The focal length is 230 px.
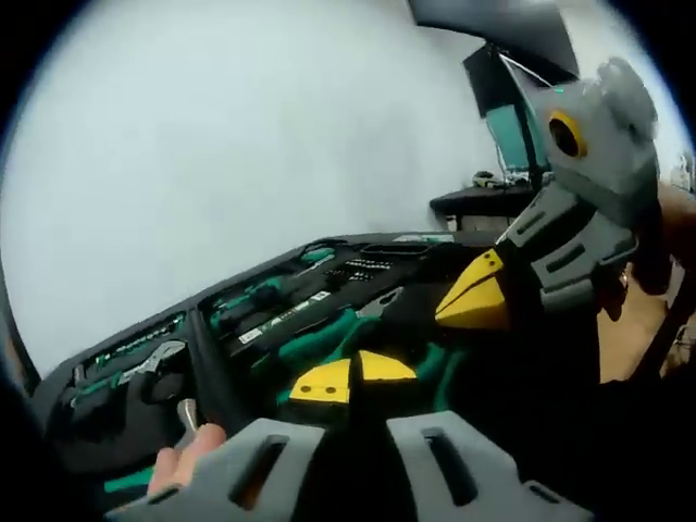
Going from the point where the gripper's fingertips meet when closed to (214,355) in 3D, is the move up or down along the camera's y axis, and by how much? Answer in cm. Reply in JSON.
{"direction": "down", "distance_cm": 2.9}

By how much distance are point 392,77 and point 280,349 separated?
4.315ft

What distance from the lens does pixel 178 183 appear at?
0.450 meters

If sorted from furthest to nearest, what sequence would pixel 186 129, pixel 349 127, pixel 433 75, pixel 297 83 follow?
pixel 433 75 > pixel 349 127 > pixel 297 83 > pixel 186 129

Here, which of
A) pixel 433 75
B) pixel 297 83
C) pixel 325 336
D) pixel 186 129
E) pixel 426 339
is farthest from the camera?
pixel 433 75

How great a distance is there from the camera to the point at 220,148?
513 millimetres

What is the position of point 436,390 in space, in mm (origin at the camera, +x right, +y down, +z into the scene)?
(39, 61, 90)

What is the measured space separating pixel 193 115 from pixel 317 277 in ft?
1.990

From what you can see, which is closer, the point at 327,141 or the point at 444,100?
the point at 327,141

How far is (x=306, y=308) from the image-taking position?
21.4 centimetres

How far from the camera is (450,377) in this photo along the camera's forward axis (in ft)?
0.308

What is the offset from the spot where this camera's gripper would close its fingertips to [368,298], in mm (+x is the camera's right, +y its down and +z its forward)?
(17, -17, 80)

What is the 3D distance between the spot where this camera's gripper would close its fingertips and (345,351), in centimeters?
1.7

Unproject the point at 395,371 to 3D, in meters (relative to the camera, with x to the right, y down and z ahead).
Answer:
(0.019, 0.048, 0.091)

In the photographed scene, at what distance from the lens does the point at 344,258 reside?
34.3 centimetres

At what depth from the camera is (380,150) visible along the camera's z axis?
90.9 centimetres

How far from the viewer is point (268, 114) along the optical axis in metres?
0.587

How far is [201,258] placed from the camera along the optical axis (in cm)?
51.6

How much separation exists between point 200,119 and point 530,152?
112.2 cm

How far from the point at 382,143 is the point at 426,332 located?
3.163 ft

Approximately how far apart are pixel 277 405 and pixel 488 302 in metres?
0.126

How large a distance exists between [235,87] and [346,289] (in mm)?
718

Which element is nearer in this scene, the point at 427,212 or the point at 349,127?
the point at 349,127

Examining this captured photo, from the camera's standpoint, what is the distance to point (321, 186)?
2.451 feet

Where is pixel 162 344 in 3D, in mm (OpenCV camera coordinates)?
(-211, 93, 178)

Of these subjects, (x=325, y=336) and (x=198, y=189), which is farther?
(x=198, y=189)

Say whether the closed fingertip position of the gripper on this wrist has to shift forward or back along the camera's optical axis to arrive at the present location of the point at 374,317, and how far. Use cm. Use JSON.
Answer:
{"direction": "forward", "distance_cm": 4.8}
